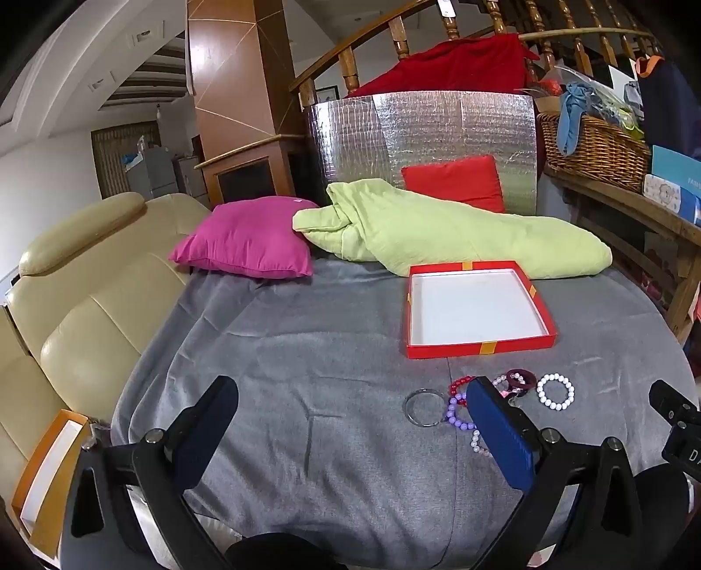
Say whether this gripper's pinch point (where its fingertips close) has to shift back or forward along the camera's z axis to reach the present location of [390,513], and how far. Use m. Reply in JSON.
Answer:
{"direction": "forward", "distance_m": 0.103}

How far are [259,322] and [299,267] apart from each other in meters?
0.174

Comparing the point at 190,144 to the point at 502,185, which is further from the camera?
the point at 190,144

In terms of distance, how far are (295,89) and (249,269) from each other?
37.93 inches

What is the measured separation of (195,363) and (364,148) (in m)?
1.042

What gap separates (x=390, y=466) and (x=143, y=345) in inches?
23.03

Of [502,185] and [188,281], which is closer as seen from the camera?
[188,281]

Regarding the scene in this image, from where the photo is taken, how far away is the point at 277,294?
703 mm

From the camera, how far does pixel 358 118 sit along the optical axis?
3.167ft

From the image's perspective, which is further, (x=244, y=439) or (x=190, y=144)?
(x=190, y=144)

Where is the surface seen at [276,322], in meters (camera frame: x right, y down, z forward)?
(-0.166, 0.047, 0.589)

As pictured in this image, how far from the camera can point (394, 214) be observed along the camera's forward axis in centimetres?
61.8

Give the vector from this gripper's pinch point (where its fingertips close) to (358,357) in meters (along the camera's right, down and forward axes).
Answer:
(0.014, 0.061, 0.322)

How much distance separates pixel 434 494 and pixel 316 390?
0.765 ft

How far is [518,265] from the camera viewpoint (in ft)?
1.807

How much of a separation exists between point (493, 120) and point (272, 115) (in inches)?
35.85

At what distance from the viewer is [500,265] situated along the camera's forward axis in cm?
57.0

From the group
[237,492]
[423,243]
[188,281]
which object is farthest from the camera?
[188,281]

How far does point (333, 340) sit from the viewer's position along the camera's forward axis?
49.7 cm

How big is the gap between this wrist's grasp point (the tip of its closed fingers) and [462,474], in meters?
0.246

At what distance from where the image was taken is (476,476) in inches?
9.51

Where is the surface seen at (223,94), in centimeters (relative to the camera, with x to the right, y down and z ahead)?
(-53.4, -87.0, 78.9)

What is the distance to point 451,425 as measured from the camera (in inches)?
12.18

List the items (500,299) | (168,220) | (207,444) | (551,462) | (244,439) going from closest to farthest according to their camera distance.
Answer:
(551,462) → (207,444) → (244,439) → (500,299) → (168,220)

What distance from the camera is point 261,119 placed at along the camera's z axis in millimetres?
847

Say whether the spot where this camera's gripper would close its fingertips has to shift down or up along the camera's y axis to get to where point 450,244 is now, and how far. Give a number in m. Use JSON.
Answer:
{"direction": "up", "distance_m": 0.168}

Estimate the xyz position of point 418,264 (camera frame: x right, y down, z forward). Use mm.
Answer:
(163, -87, 627)
